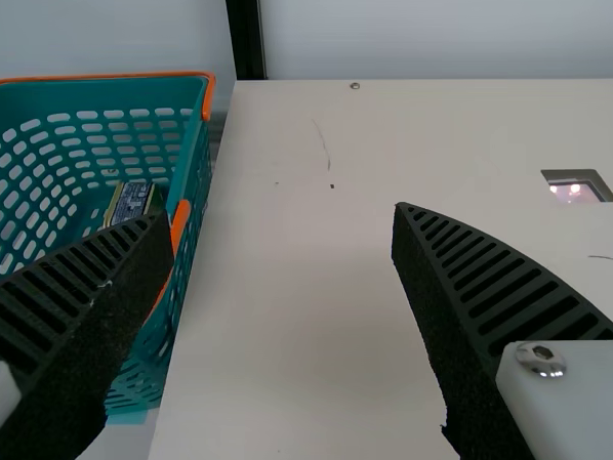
the teal basket located at (192, 170) depth value:
35.0 cm.
distance from the teal basket located at (192, 170) to pixel (329, 130):
18.7 cm.
pixel (196, 419) depth from viewpoint:
27.1 cm.
depth to pixel (539, 289):
8.6 cm.
camera depth of pixel (531, 66):
57.6 cm.
closer: pixel (154, 291) or pixel (329, 130):
Pixel (154, 291).
